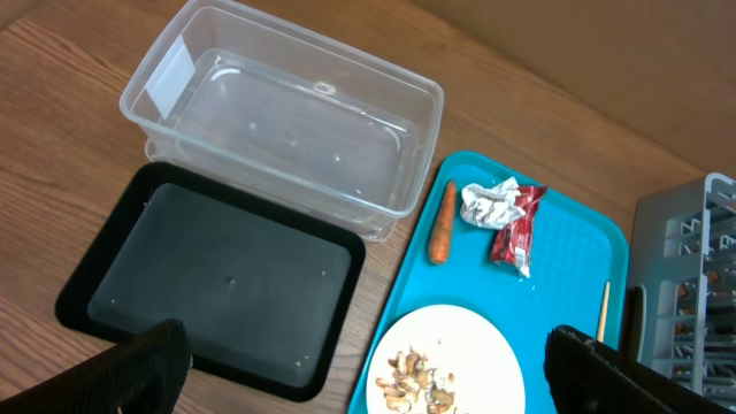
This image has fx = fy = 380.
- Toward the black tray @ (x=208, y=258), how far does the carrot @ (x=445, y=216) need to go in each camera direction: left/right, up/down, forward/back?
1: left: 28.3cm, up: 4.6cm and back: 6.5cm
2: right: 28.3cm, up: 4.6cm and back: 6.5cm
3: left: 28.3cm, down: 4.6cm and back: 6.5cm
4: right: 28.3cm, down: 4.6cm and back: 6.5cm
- 3
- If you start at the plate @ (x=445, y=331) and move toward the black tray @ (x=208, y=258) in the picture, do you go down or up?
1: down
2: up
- 2
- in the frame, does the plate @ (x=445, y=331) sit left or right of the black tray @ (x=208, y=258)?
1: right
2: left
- 1
